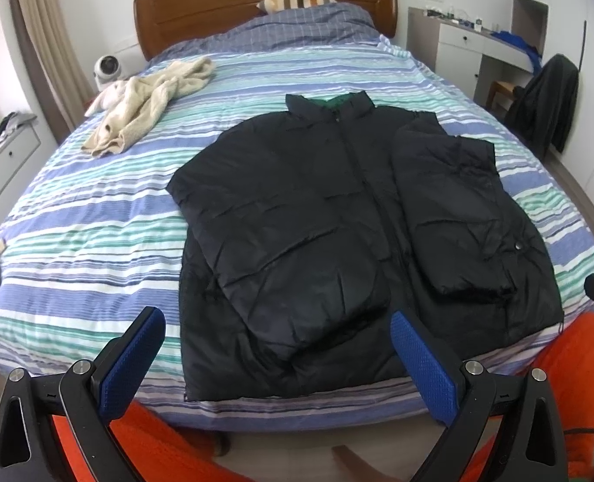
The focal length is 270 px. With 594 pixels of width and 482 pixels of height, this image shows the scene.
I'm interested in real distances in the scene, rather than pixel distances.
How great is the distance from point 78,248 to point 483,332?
534mm

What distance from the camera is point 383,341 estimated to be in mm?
213

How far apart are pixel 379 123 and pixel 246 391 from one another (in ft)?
1.55

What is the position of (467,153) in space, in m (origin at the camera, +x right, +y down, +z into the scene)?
(0.292, -0.145, 0.373)

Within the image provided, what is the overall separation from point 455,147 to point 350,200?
24.9 centimetres

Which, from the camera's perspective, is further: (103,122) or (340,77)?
(340,77)

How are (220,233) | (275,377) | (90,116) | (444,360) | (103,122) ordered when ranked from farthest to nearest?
(90,116), (103,122), (220,233), (275,377), (444,360)

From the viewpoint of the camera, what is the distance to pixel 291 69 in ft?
2.65

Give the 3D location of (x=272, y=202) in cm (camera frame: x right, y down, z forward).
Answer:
(-2.9, -4.5, 31.1)

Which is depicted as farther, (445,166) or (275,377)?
(445,166)

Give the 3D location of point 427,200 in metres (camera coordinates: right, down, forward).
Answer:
(0.153, -0.046, 0.288)

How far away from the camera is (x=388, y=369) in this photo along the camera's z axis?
0.21 m

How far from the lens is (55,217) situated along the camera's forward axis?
0.35 meters

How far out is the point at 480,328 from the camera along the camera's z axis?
0.697 ft

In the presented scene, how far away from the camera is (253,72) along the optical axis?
81.9 cm

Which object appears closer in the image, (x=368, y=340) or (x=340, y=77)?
(x=368, y=340)

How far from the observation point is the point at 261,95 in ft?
2.08

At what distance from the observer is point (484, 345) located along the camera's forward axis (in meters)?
0.21

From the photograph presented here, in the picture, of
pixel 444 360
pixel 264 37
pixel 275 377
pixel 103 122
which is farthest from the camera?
pixel 264 37

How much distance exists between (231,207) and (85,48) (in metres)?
2.35

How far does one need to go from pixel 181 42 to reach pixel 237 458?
2158 millimetres

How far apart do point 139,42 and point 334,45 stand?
4.459 ft

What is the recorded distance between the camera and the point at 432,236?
10.03 inches
